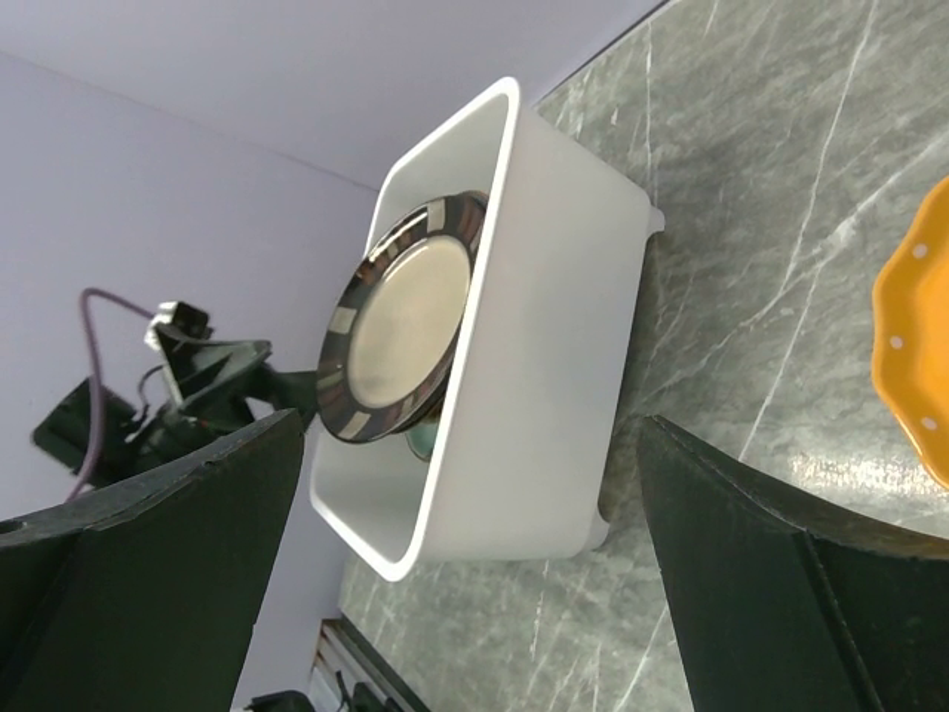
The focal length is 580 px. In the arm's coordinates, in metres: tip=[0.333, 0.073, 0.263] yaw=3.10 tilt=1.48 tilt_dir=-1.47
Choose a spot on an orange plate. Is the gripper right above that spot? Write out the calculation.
Orange plate: at (911, 289)
Going straight down, the gripper lands: right of the image
Error right in the image ~ 0.032 m (measured parallel to the ground, though from here the point appears left of the landing spot)
Error up in the image ~ 0.114 m
Image right, in the arm's axes = (cos(yaw), sin(yaw)) = (cos(3.10), sin(3.10)) = (-0.999, 0.042)
Image up, in the arm's axes = (-sin(yaw), cos(yaw)) = (-0.042, -0.999)
Move = error right * image right + error up * image up = 0.032 * (-0.999, 0.042) + 0.114 * (-0.042, -0.999) = (-0.037, -0.113) m
Goal = tip + move = (0.333, 0.073) + (-0.037, -0.113) = (0.296, -0.040) m
Distance to move = sqrt((-0.037)**2 + (-0.113)**2) = 0.119 m
Lined up (within 0.02 m)? 0.119 >= 0.02, so no
